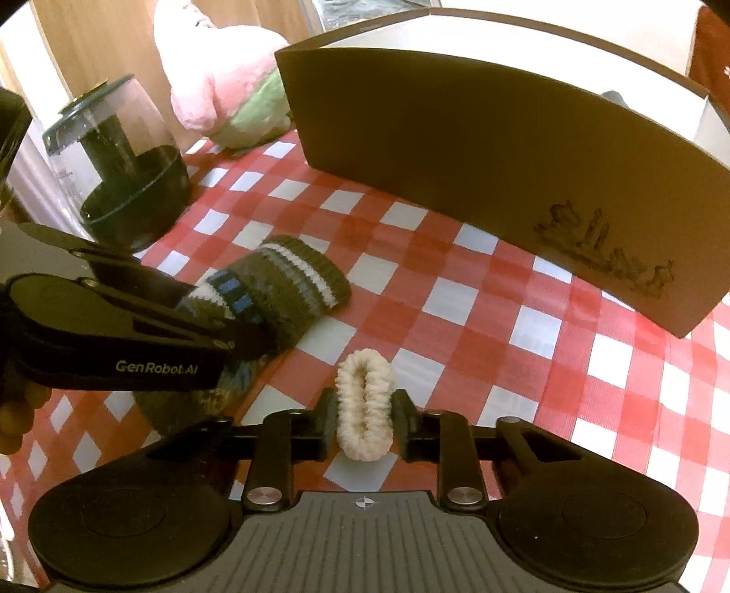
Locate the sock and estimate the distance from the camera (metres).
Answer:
[292,278], 0.185 metres

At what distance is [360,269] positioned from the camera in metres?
0.222

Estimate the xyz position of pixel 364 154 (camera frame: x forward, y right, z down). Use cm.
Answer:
(23.6, 0.1, -12.1)

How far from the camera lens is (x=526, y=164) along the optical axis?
0.158 m

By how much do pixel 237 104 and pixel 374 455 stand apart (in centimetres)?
32.8

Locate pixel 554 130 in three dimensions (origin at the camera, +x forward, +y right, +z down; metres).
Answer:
(0.129, 0.093, -0.090)

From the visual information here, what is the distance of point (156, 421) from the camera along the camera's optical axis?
5.92 inches

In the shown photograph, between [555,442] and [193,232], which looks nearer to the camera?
[555,442]

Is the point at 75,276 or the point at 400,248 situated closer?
the point at 75,276

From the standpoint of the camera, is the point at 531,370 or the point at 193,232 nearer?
the point at 531,370

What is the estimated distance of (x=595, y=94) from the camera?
0.101 m

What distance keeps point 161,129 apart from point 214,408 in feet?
0.844

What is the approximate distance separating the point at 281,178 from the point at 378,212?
11.0 centimetres

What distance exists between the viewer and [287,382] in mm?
186

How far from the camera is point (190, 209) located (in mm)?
295

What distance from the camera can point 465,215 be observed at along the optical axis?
0.221m

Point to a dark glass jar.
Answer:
(122, 168)

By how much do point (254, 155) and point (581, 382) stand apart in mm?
355

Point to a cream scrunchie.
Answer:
[365, 410]

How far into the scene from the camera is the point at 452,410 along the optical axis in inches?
6.44
